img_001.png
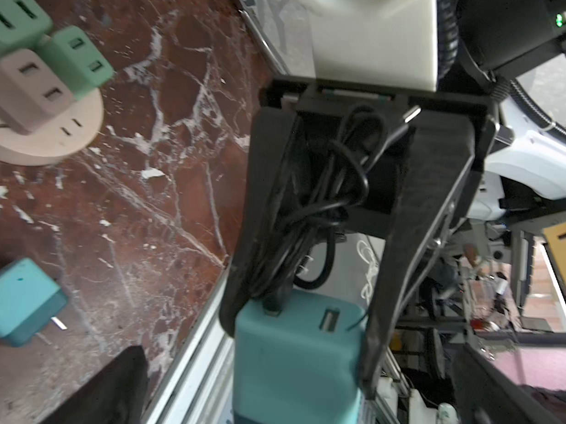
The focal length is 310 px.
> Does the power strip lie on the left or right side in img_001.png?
Left
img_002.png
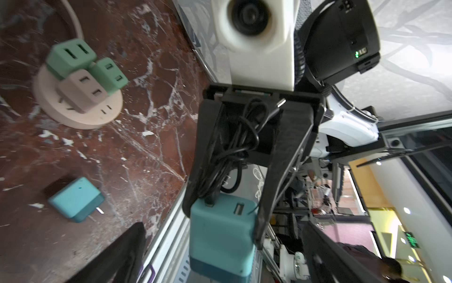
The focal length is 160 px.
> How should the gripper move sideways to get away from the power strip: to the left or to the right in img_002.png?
Right
